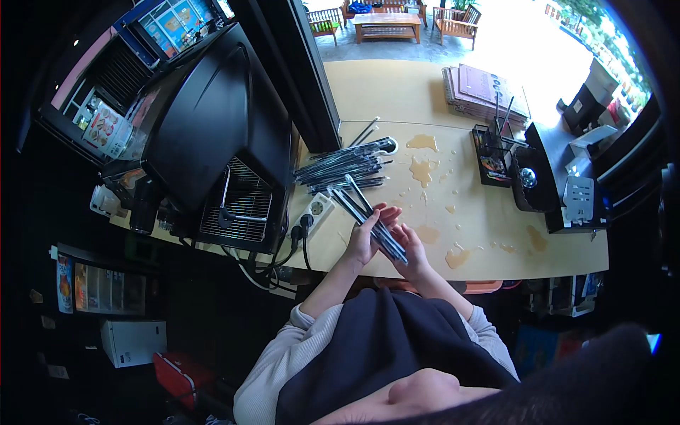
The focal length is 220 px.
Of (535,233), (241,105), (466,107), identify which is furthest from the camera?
(466,107)

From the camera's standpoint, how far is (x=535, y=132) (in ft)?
1.588

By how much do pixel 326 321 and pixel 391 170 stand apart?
1.464 feet

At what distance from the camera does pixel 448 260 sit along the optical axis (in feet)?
1.674

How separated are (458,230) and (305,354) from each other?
48.1cm

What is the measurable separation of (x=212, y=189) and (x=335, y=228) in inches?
15.51

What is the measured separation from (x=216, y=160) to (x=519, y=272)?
0.761 meters

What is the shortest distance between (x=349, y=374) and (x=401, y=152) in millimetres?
582

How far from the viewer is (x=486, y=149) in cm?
56.2

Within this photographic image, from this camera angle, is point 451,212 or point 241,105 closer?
point 241,105

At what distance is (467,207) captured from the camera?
540mm

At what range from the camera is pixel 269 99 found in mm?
398

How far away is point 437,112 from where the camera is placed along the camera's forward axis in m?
0.639

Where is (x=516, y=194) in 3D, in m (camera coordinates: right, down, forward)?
(0.499, -0.073, 0.481)

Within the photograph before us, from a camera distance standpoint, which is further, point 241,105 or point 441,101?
point 441,101

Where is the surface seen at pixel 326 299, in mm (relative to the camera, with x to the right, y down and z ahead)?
(-38, 168, 434)

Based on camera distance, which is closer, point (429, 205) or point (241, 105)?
point (241, 105)

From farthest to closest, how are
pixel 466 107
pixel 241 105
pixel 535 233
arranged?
pixel 466 107 > pixel 535 233 > pixel 241 105

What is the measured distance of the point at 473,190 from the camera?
550 millimetres

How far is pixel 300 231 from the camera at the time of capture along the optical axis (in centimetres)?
54.0

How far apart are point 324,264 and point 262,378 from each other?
1.186ft

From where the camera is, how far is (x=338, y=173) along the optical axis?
59.9cm

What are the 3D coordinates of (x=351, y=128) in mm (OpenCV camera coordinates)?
(23, -296, 666)
